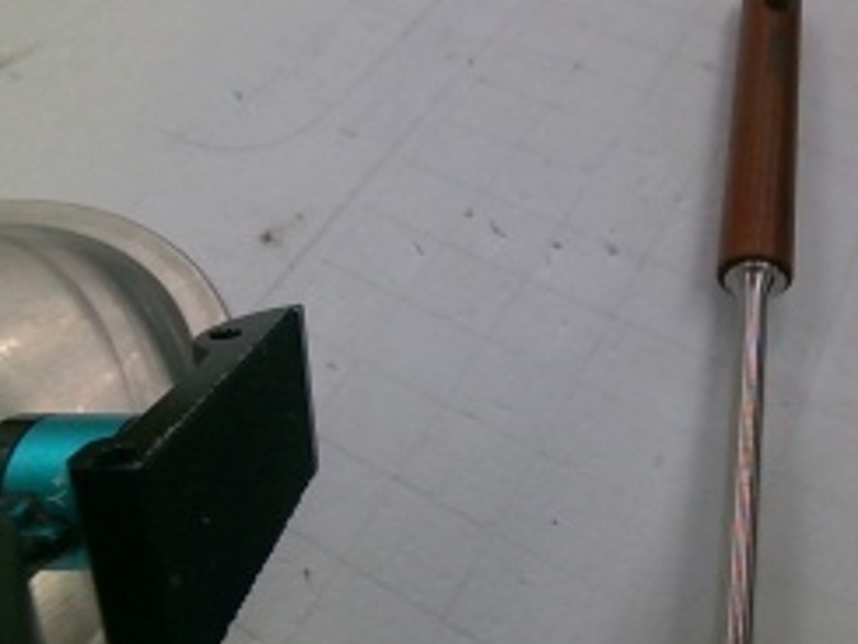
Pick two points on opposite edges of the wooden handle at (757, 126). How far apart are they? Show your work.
Actual size ≈ 1.5 cm
Edge pixels: (733, 126), (793, 128)
Size in the image = √((793 - 733)² + (128 - 126)²) = 60 px
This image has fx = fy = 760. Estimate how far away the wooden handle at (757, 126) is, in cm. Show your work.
Depth = focal length · actual size / size in the image = 760 · 1.5 / 60 = 19.0 cm
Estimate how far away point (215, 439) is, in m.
0.078
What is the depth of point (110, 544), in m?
0.066
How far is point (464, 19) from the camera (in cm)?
25.0
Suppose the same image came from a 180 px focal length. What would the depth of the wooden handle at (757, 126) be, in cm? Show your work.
Depth = focal length · actual size / size in the image = 180 · 1.5 / 60 = 4.5 cm
